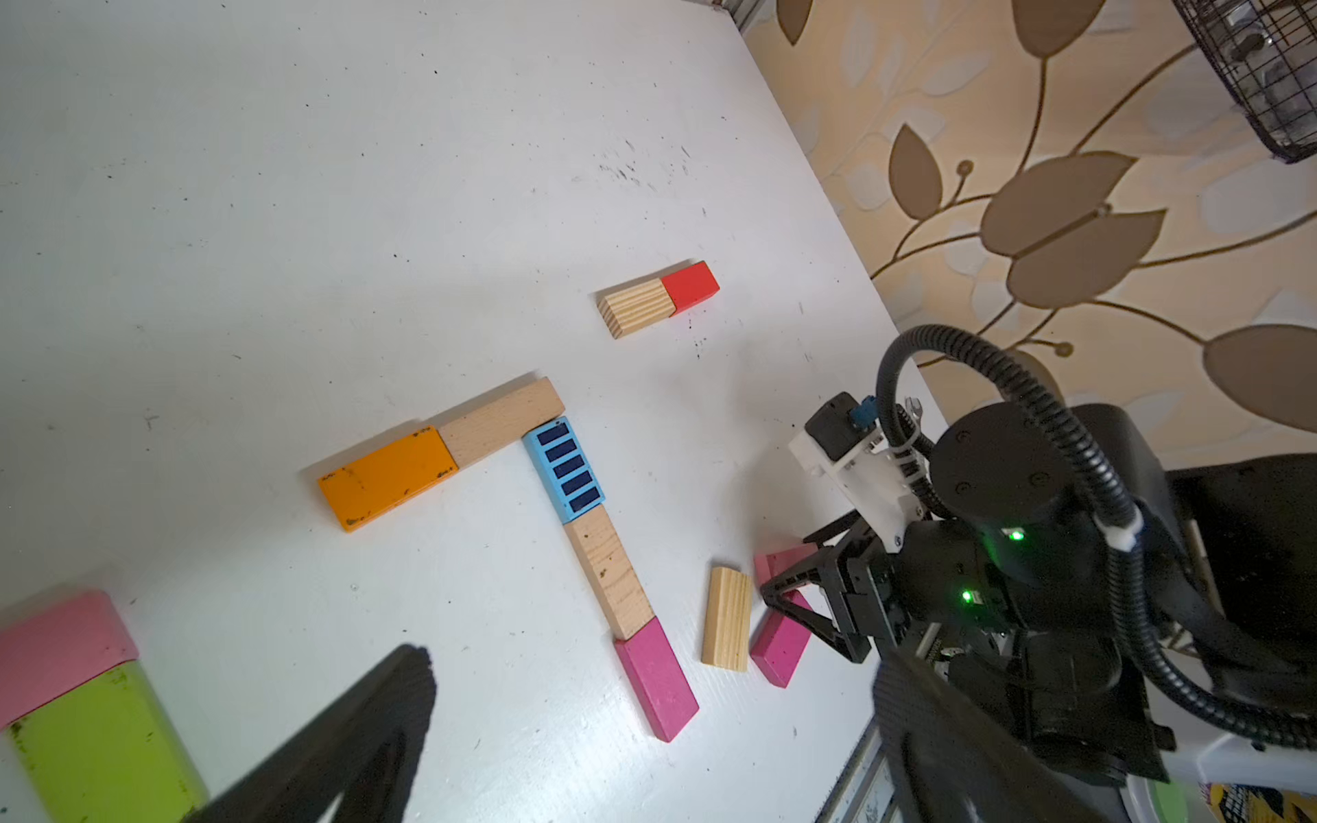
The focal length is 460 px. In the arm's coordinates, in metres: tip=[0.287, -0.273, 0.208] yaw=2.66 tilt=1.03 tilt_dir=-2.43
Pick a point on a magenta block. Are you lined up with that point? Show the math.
Magenta block: at (656, 675)
Spot straight below the gripper: (467, 656)
Offset right in the image ≈ 0.107 m
Offset up in the image ≈ -0.011 m
Image right, in the arm's axes = (cos(yaw), sin(yaw)) = (cos(2.66), sin(2.66)) = (-0.886, 0.463)
Image up, in the arm's axes = (-sin(yaw), cos(yaw)) = (-0.463, -0.886)
Move = offset right × image right + offset up × image up = 0.107 × (-0.886, 0.463) + (-0.011) × (-0.463, -0.886) = (-0.090, 0.059) m
New position = tip + move = (0.287, -0.273) + (-0.090, 0.059) = (0.197, -0.214) m
Length of the move = √((-0.090)² + 0.059²) = 0.108 m
Lined up (within 0.02 m)? 0.108 ≥ 0.02, so no
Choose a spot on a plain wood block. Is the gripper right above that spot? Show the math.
Plain wood block: at (592, 533)
Spot straight below the gripper: (467, 656)
Offset right in the image ≈ 0.058 m
Offset up in the image ≈ 0.063 m
Image right, in the arm's axes = (cos(yaw), sin(yaw)) = (cos(2.66), sin(2.66)) = (-0.886, 0.463)
Image up, in the arm's axes = (-sin(yaw), cos(yaw)) = (-0.463, -0.886)
Move = offset right × image right + offset up × image up = 0.058 × (-0.886, 0.463) + 0.063 × (-0.463, -0.886) = (-0.081, -0.029) m
New position = tip + move = (0.287, -0.273) + (-0.081, -0.029) = (0.206, -0.302) m
Length of the move = √((-0.081)² + (-0.029)²) = 0.086 m
Lined up (within 0.02 m)? 0.086 ≥ 0.02, so no
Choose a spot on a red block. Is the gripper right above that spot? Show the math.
Red block: at (692, 284)
Spot straight below the gripper: (467, 656)
Offset right in the image ≈ 0.135 m
Offset up in the image ≈ 0.269 m
Image right, in the arm's axes = (cos(yaw), sin(yaw)) = (cos(2.66), sin(2.66)) = (-0.886, 0.463)
Image up, in the arm's axes = (-sin(yaw), cos(yaw)) = (-0.463, -0.886)
Move = offset right × image right + offset up × image up = 0.135 × (-0.886, 0.463) + 0.269 × (-0.463, -0.886) = (-0.244, -0.176) m
New position = tip + move = (0.287, -0.273) + (-0.244, -0.176) = (0.043, -0.449) m
Length of the move = √((-0.244)² + (-0.176)²) = 0.301 m
Lined up (within 0.02 m)? 0.301 ≥ 0.02, so no
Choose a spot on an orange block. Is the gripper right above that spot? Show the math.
Orange block: at (395, 472)
Spot straight below the gripper: (467, 656)
Offset right in the image ≈ -0.053 m
Offset up in the image ≈ 0.080 m
Image right, in the arm's axes = (cos(yaw), sin(yaw)) = (cos(2.66), sin(2.66)) = (-0.886, 0.463)
Image up, in the arm's axes = (-sin(yaw), cos(yaw)) = (-0.463, -0.886)
Move = offset right × image right + offset up × image up = -0.053 × (-0.886, 0.463) + 0.080 × (-0.463, -0.886) = (0.010, -0.095) m
New position = tip + move = (0.287, -0.273) + (0.010, -0.095) = (0.297, -0.368) m
Length of the move = √(0.010² + (-0.095)²) = 0.096 m
Lined up (within 0.02 m)? 0.096 ≥ 0.02, so no
